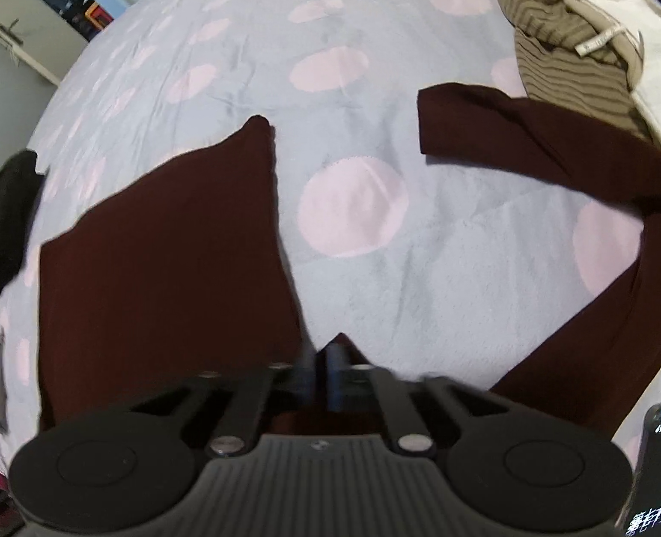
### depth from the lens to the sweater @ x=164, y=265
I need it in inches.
8.9 inches

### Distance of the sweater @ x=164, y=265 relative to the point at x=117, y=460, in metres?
0.208 metres

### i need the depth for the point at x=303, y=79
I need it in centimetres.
25.7 centimetres

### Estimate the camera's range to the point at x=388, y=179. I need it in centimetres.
20.0 centimetres

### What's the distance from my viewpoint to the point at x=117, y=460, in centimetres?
4.3 centimetres

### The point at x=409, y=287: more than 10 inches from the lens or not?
no

